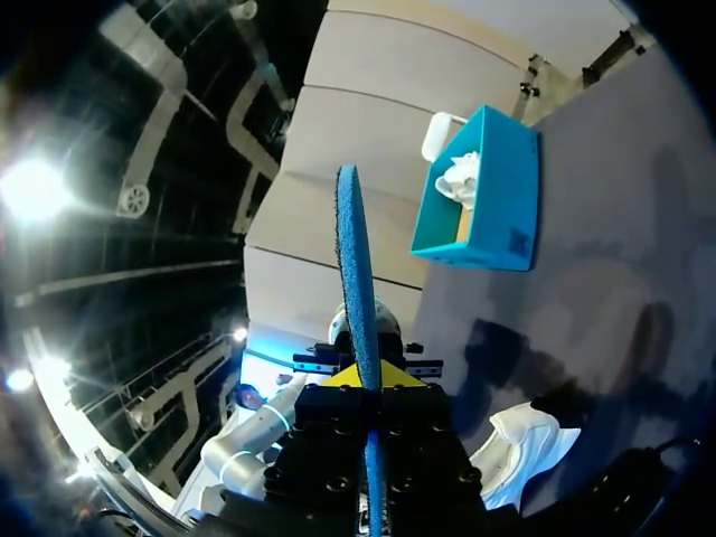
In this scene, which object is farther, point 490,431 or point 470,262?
point 470,262

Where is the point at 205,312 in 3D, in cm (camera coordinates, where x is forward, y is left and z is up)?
(395.8, 350.8, -78.1)

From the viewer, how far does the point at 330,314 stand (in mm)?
1858

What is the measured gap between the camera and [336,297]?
1751 mm

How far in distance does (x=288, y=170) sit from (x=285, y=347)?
5.154 ft

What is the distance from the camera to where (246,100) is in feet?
10.44

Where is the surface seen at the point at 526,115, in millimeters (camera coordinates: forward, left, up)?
(1380, -1338, 1398)

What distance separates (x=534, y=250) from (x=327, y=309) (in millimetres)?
1646

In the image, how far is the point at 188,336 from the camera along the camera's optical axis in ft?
11.32

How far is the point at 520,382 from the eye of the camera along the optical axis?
0.30m

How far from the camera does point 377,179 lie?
5.932 ft

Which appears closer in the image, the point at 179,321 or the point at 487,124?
the point at 487,124

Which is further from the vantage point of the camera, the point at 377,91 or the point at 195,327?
the point at 195,327

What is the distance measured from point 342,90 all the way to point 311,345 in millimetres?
2244

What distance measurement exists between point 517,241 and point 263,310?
201.4 cm

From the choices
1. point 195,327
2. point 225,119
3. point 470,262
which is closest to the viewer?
point 470,262

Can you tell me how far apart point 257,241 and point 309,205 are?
1.583ft

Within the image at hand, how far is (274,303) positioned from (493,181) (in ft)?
6.15

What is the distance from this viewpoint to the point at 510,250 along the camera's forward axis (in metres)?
0.34

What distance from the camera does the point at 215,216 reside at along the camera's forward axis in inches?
150.72

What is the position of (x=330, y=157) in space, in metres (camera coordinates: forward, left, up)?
(1.730, 0.351, 0.963)

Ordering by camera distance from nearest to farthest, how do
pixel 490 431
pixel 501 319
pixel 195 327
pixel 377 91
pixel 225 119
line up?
pixel 490 431 → pixel 501 319 → pixel 377 91 → pixel 225 119 → pixel 195 327

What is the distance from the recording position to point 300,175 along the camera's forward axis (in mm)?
1795
